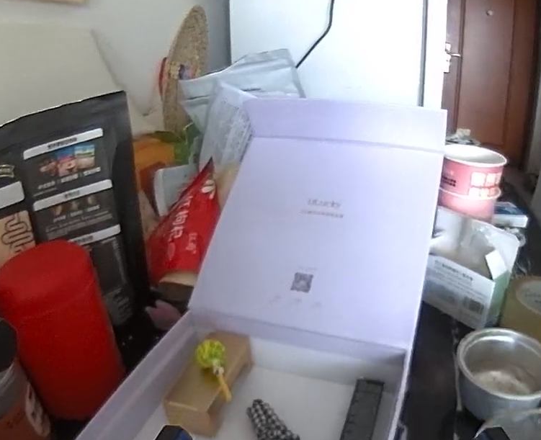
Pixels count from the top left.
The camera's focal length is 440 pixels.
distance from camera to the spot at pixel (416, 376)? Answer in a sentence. The camera is separated from the spot at pixel (416, 376) by 404 mm.
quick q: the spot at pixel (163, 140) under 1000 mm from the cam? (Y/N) Y
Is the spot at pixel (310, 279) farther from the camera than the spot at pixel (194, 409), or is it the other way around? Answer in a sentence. Checking the spot at pixel (310, 279) against the spot at pixel (194, 409), the farther from the camera turns out to be the spot at pixel (310, 279).
